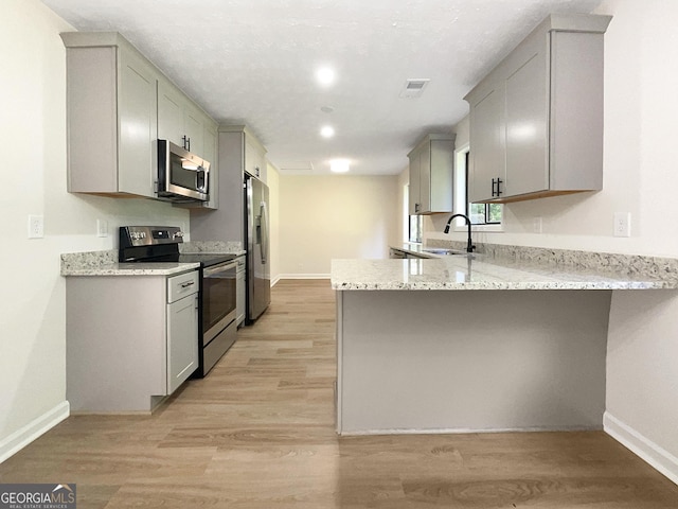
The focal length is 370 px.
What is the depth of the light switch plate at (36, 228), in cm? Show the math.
Edges: (36, 215), (36, 239)
Physical size ≈ 12.8 cm
Size in pixels = 239 - 215 = 24 px
Depth = focal length * physical size / size in pixels = 370 * 12.8 / 24 = 197.3 cm
